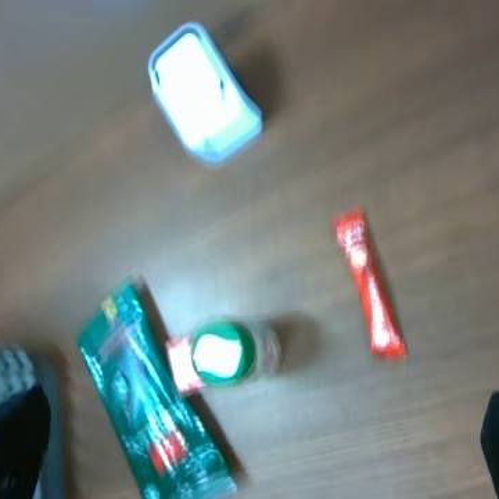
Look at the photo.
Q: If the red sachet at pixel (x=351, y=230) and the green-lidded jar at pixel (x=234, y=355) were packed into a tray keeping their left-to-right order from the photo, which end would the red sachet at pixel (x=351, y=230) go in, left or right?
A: Right.
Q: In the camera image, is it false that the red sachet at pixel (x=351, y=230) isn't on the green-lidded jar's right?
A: Yes.
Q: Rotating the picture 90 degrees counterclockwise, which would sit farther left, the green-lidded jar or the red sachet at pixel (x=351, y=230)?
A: The red sachet.
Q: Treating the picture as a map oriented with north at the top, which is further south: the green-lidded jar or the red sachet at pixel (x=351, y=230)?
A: The green-lidded jar.
